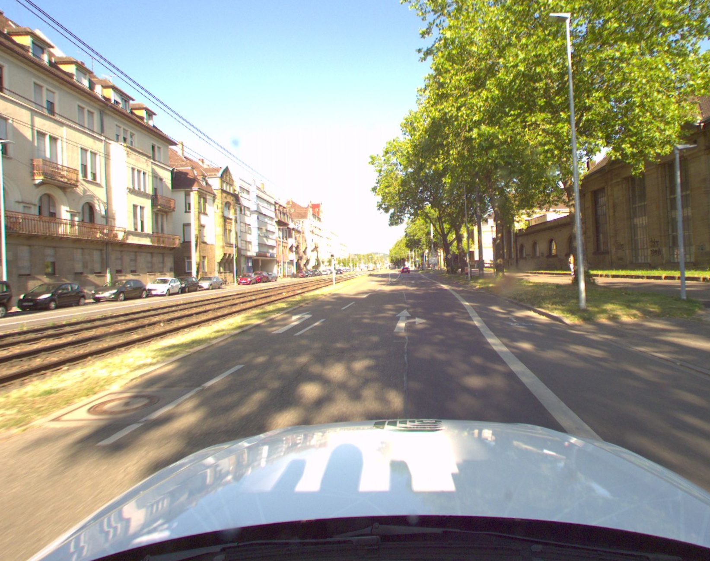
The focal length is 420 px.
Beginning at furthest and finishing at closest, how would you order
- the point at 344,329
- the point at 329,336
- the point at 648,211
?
the point at 648,211 > the point at 344,329 > the point at 329,336

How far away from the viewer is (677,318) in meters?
9.59

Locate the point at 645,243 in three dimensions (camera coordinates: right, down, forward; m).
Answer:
(20.13, -2.45, 26.73)

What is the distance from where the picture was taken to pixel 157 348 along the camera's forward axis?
9.17m

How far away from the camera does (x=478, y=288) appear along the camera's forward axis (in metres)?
27.3

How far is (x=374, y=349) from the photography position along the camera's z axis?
8.11 meters

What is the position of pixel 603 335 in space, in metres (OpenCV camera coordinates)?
(5.66, 1.24, 8.97)

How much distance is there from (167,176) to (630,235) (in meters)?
44.0

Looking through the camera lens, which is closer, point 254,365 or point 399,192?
point 254,365

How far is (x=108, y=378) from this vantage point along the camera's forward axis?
6.53 meters

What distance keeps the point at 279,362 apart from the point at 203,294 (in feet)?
121

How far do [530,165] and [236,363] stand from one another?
12.8 meters

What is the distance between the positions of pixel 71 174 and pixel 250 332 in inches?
1156

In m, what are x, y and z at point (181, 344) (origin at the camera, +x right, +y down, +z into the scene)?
(-3.57, 1.31, 9.35)

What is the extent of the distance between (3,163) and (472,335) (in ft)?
101

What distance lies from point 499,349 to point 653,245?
80.7ft

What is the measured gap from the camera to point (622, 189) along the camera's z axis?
28431 mm

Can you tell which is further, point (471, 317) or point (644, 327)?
point (471, 317)

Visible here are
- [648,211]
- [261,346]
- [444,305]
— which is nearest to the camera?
[261,346]

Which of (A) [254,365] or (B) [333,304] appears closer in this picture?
(A) [254,365]

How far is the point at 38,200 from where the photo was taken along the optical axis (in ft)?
99.9

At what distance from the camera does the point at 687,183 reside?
73.1 feet

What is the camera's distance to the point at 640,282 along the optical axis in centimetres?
2056
